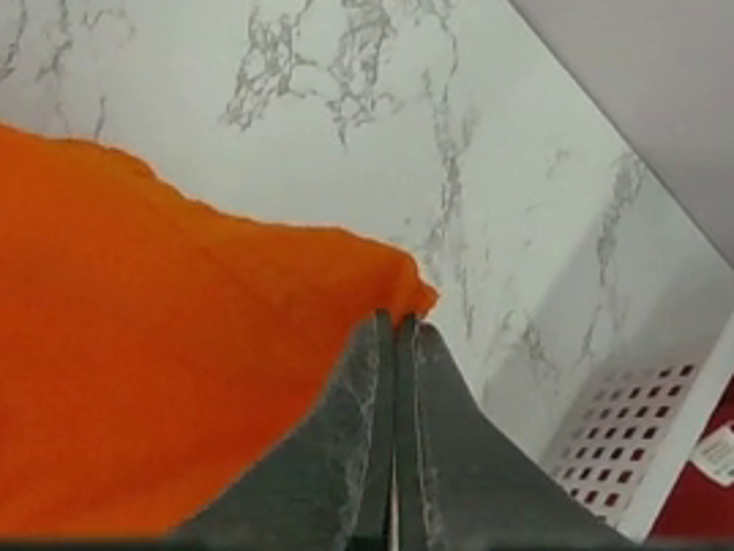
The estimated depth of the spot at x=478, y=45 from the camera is 18.6 in.
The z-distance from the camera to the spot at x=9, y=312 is 11.5 in.
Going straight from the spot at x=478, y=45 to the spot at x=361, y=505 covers 16.1 in.
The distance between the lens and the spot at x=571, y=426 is 19.3 in.
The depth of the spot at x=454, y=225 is 18.4 in.
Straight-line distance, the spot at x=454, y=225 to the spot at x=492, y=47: 3.3 in.
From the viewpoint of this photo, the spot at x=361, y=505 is 3.4 in away.
